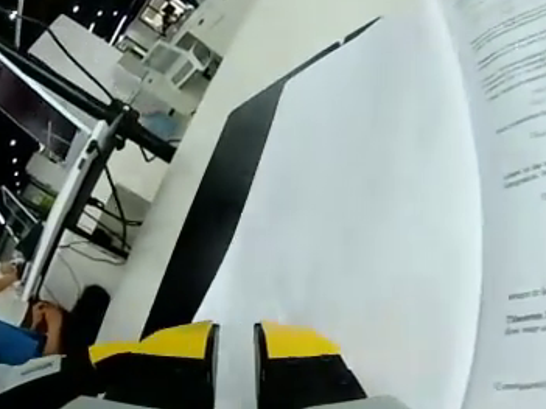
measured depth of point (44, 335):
107.0 cm
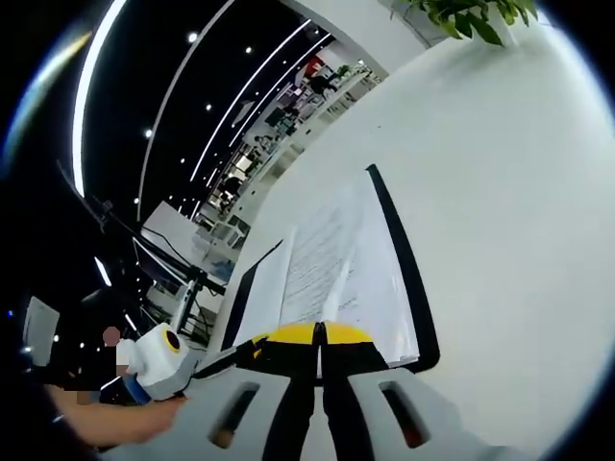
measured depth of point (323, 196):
43.8 cm
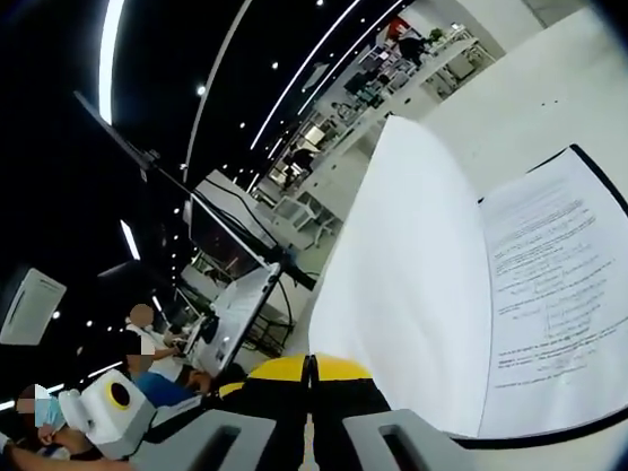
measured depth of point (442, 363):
18.6 cm
